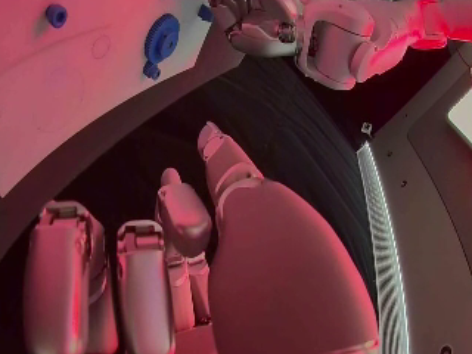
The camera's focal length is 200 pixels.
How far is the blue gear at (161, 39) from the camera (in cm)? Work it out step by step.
Physical size ≈ 5.6 cm
Edges: (151, 60), (173, 17)
Size in pixels = √((173 − 151)² + (60 − 17)²) = 48 px
Distance from the camera = focal length × physical size ÷ size in pixels = 200 × 5.6 ÷ 48 = 23.3 cm
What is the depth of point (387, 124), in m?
2.399
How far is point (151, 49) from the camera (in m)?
0.220
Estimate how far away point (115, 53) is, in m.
0.183
